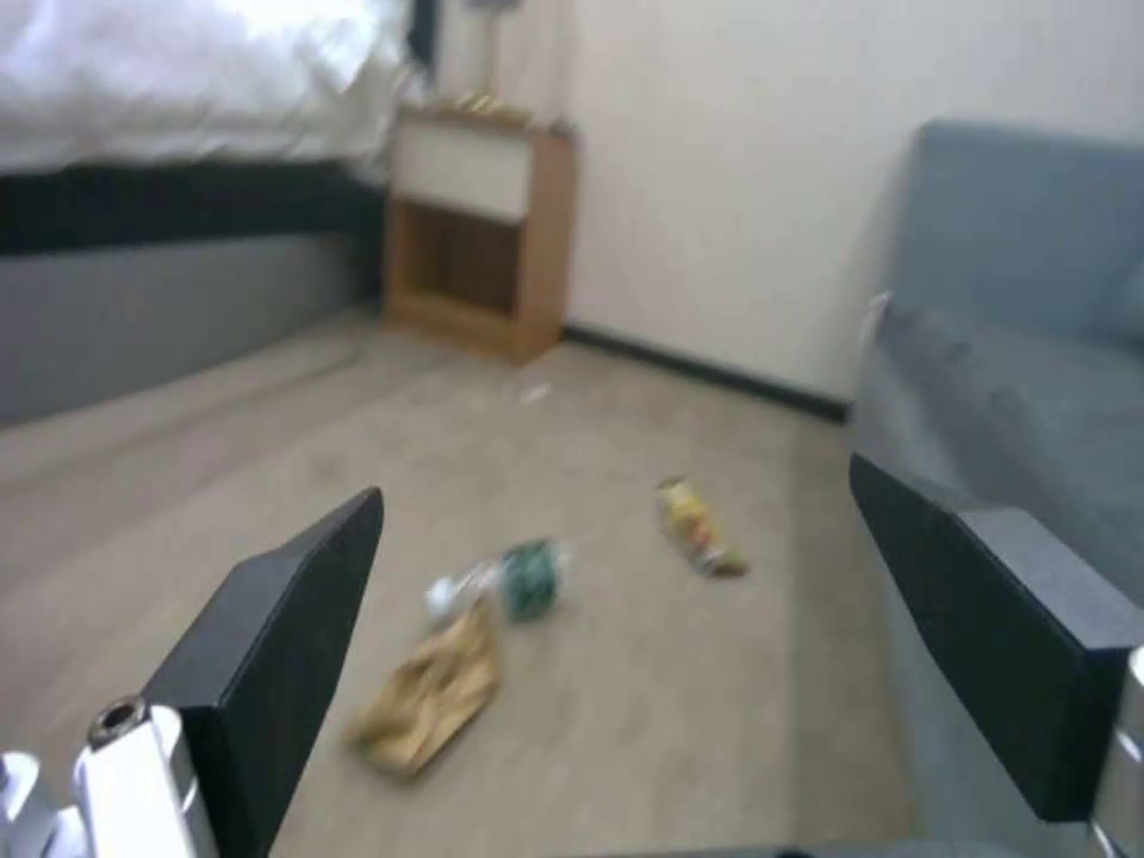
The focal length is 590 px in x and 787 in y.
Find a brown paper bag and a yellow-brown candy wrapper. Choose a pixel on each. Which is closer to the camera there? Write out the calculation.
Brown paper bag: at (428, 696), depth ≈ 52.1 cm
Yellow-brown candy wrapper: at (698, 527), depth ≈ 92.9 cm
Comparison: 52.1 < 92.9
Closer: brown paper bag
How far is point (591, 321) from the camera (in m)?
1.742
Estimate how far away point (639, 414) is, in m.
1.361
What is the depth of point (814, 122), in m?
1.438
